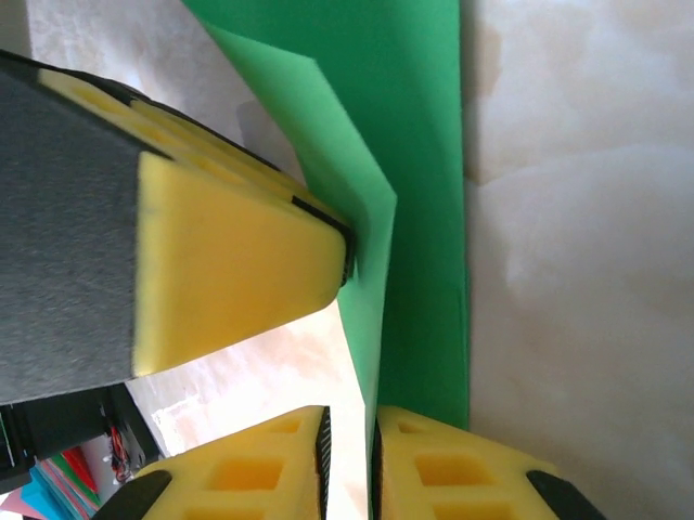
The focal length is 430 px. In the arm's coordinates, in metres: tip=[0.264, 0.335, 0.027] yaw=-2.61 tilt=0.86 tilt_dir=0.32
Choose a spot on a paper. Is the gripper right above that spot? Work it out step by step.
Paper: at (418, 163)
Spot straight below the gripper: (396, 399)
Gap right in the picture ≈ 0.004 m
Gap up in the picture ≈ 0.056 m
Picture right, in the arm's axes = (cos(yaw), sin(yaw)) = (cos(-2.61), sin(-2.61)) = (-0.862, -0.507)
Picture up, in the arm's axes = (-sin(yaw), cos(yaw)) = (0.507, -0.862)
Move = gap right * picture right + gap up * picture up = 0.004 * (-0.862, -0.507) + 0.056 * (0.507, -0.862) = (0.025, -0.050) m
Target = tip + move = (0.264, 0.335) + (0.025, -0.050) = (0.289, 0.285) m
Length of the move = sqrt(0.025^2 + (-0.050)^2) = 0.056 m
Lined up (within 0.02 m)? 0.056 >= 0.02, so no
